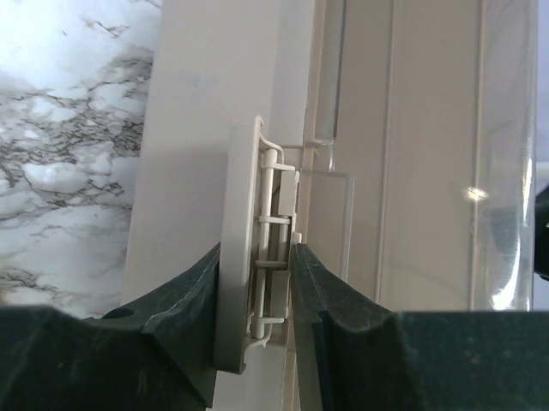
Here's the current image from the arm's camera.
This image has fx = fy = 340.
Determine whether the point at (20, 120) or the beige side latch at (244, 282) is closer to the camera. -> the beige side latch at (244, 282)
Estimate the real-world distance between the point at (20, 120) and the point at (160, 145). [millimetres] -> 140 mm
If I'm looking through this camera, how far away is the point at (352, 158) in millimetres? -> 160 mm
